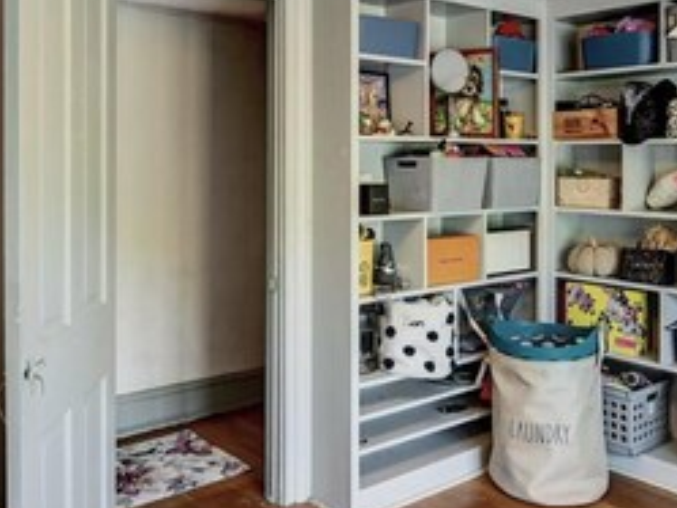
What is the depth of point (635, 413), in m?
3.19
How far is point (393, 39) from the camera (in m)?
2.98
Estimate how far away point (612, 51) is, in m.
3.23
